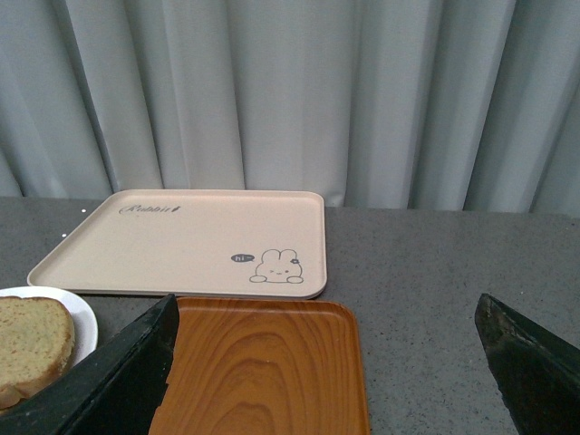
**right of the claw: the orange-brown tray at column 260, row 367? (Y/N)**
N

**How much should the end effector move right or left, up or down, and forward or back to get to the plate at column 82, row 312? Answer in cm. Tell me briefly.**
That's 22.8 cm left, 20.2 cm down and 20.2 cm forward.

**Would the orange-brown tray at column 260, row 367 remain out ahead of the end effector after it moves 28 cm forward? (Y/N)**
N

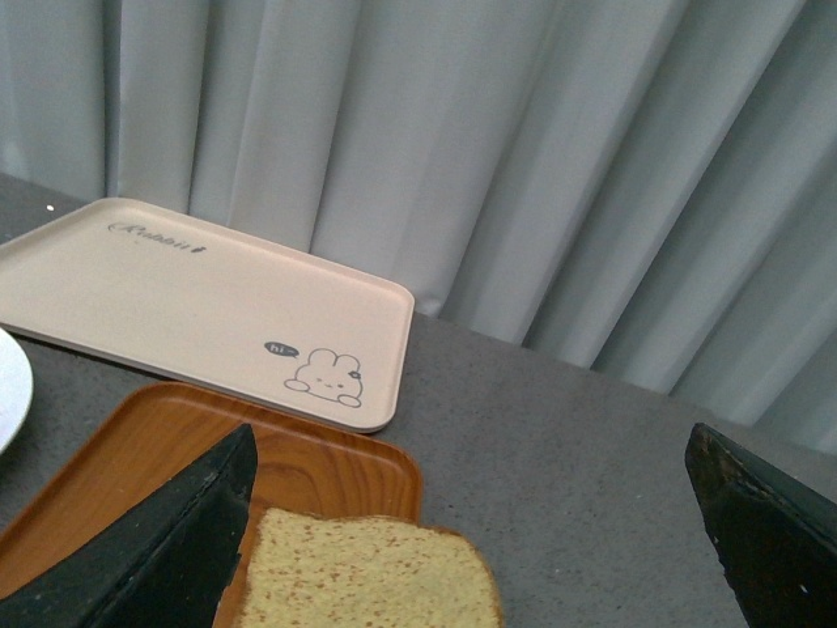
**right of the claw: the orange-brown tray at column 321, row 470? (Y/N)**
N

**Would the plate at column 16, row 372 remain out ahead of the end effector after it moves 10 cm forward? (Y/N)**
Y

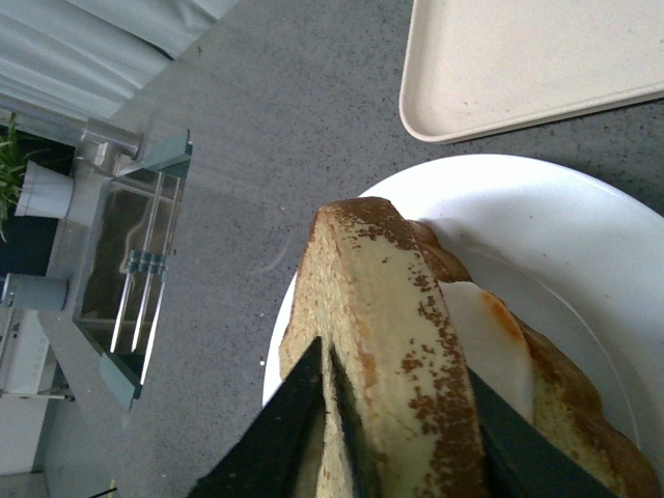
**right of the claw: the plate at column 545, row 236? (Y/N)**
Y

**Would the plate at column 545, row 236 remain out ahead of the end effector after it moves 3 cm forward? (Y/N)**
Y

